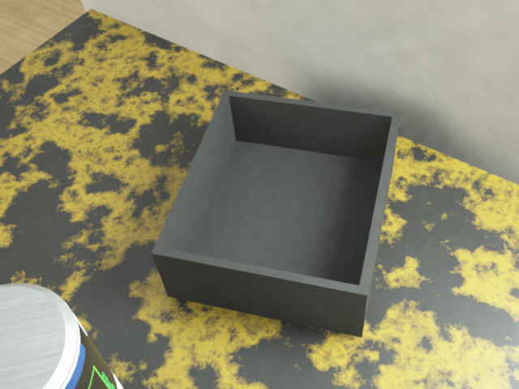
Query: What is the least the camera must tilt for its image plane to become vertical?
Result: 51°
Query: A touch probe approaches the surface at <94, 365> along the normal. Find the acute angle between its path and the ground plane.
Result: 0°
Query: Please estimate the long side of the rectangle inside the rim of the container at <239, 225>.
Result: 13.8 cm
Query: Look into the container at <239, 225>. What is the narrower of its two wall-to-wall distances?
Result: 12.0 cm
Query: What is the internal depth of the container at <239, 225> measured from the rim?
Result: 4.8 cm
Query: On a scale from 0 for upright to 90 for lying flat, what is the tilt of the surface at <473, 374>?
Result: 90°
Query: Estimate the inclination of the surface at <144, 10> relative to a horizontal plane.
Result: 90°
